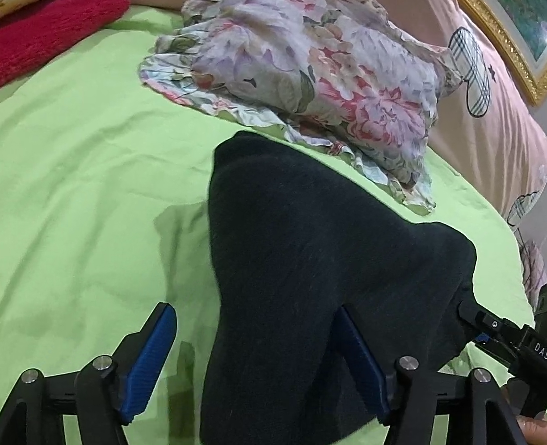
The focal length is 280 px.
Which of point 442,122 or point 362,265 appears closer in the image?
point 362,265

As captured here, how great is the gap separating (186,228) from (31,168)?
12.3 cm

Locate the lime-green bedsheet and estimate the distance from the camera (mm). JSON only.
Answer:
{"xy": [38, 203], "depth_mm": 125}

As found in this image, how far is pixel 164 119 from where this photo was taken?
229 mm

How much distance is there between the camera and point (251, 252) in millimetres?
113

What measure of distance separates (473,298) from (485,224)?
0.511 metres

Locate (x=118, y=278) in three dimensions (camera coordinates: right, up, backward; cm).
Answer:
(-8.5, -3.0, -13.4)

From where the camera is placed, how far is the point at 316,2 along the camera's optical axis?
0.279m

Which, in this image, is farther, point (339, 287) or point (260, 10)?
point (260, 10)

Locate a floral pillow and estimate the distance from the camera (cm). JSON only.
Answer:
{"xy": [306, 68], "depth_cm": 28.8}

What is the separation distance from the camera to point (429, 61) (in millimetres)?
338

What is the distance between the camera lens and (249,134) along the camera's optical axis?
0.471ft

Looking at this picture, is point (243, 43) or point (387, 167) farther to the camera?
point (387, 167)

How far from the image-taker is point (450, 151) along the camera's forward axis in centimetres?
51.2

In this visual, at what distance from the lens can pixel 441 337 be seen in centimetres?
17.7

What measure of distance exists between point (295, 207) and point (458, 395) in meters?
0.099

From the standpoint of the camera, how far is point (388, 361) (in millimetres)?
73

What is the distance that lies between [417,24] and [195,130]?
396 mm

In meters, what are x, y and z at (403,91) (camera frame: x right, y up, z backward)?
(0.186, 0.185, -0.331)
